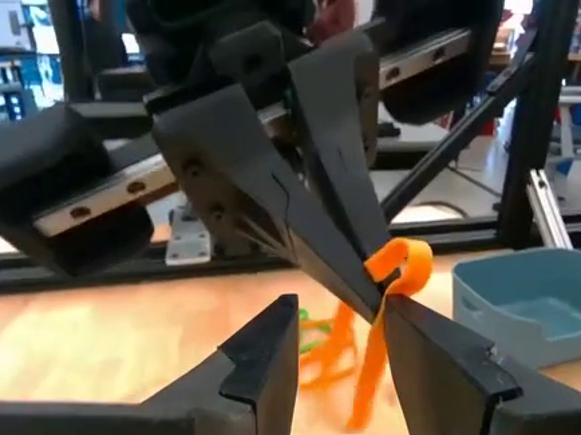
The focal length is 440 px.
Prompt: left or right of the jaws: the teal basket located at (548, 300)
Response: right

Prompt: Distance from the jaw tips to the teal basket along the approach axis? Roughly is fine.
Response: around 30 centimeters

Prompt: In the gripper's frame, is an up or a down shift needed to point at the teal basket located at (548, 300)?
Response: down

